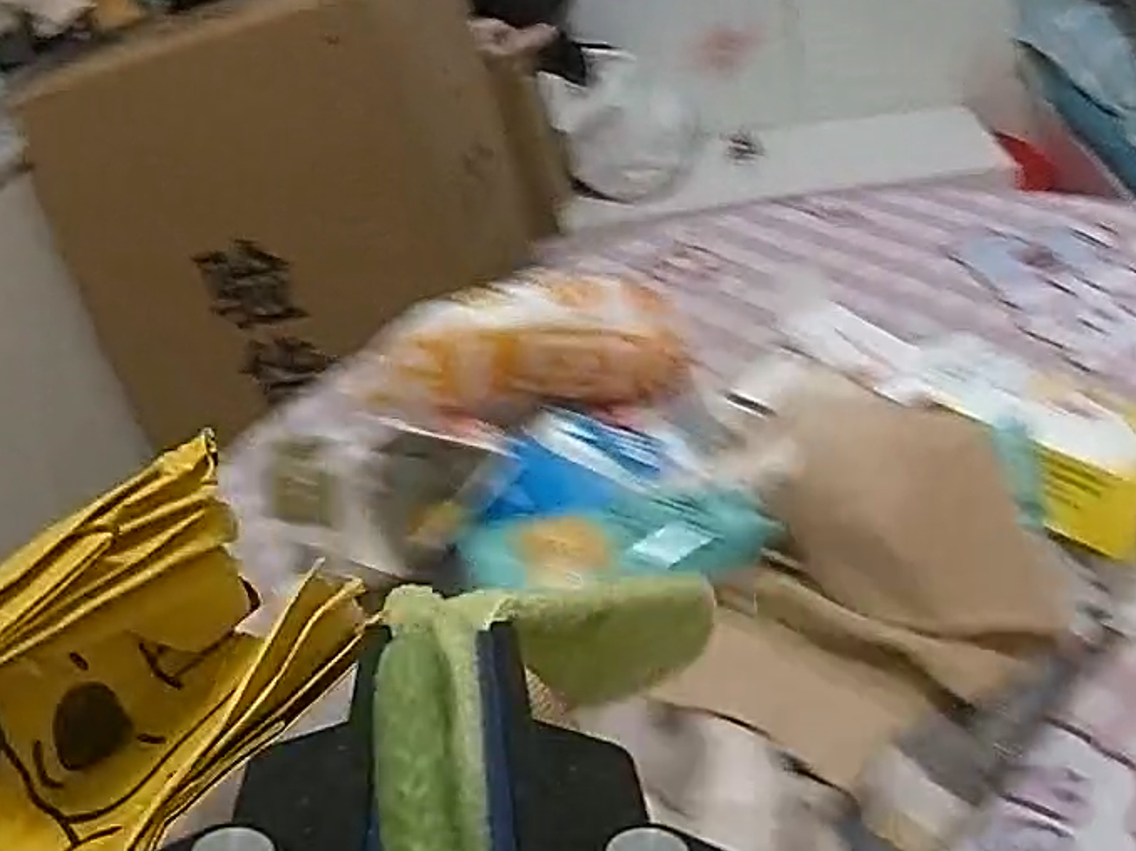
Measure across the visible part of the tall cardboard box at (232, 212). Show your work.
Physical size ≈ 53.5 cm
Endpoints: (74, 274), (501, 110)
Size in pixels = sqrt((501 - 74)^2 + (274 - 110)^2) = 457 px
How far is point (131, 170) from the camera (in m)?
1.049
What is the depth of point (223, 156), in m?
1.020
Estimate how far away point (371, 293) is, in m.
1.075
